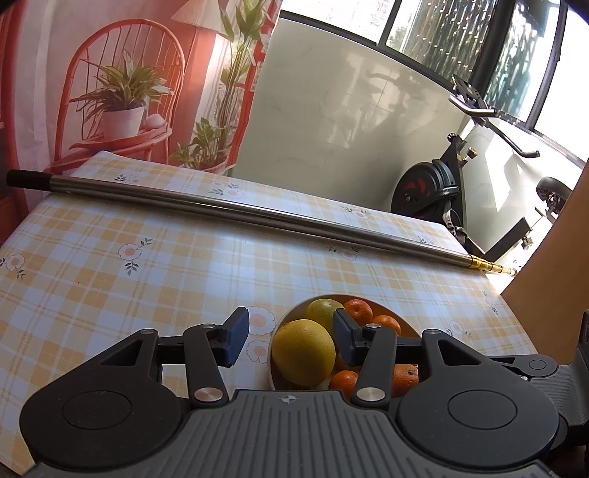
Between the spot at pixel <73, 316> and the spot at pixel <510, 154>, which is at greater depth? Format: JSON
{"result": "spot at pixel <510, 154>"}

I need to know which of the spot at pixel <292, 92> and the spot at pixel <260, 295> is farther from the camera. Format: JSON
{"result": "spot at pixel <292, 92>"}

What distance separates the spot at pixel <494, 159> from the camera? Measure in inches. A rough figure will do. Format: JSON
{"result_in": 44}

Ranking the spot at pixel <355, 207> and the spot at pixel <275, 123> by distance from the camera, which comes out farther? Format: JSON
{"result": "spot at pixel <275, 123>"}

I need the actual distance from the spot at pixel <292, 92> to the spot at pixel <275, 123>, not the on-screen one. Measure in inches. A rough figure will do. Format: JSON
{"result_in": 8}

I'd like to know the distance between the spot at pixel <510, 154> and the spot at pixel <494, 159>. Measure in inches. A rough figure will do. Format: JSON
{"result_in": 4}

